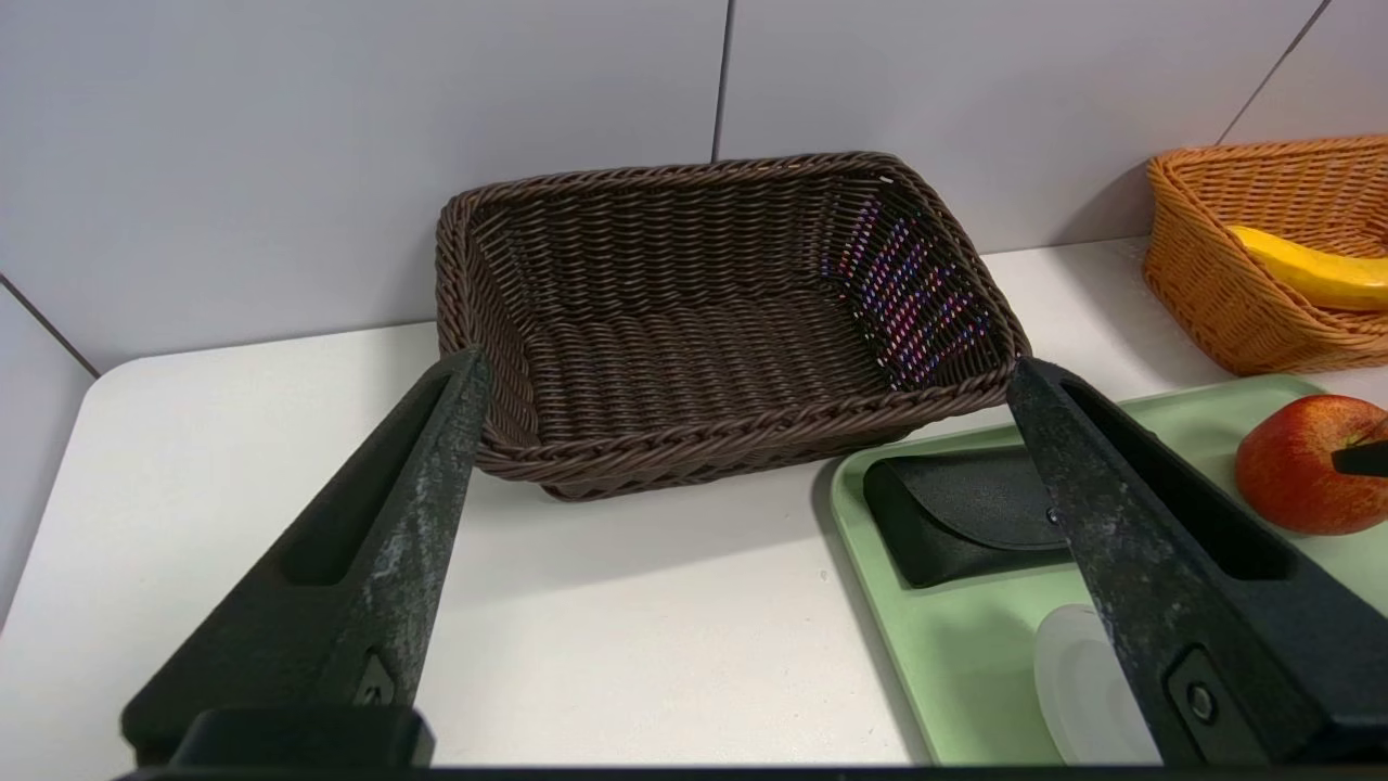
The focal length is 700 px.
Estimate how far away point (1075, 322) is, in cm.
52.5
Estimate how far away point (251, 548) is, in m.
0.377
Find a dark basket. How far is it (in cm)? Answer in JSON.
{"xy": [716, 456], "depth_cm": 33.9}
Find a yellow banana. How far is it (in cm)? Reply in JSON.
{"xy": [1313, 277], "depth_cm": 50.8}
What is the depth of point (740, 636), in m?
0.363
